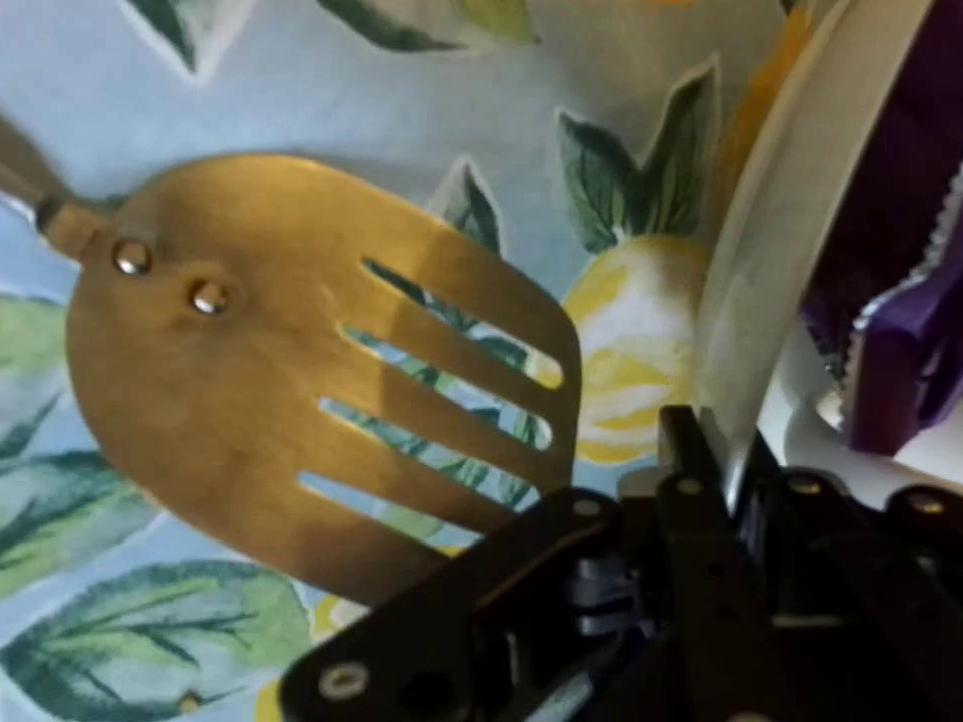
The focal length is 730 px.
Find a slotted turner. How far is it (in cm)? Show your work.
Location: (226, 294)
Endpoints: (149, 492), (321, 165)
Apparent size = sqrt((321 - 149)^2 + (492 - 165)^2) = 369 px
Physical size: about 6.2 cm
Depth = focal length * physical size / apparent size = 730 * 6.2 / 369 = 12.3 cm
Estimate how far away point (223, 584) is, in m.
0.137
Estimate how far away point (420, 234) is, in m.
0.138
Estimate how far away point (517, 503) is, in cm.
18.2
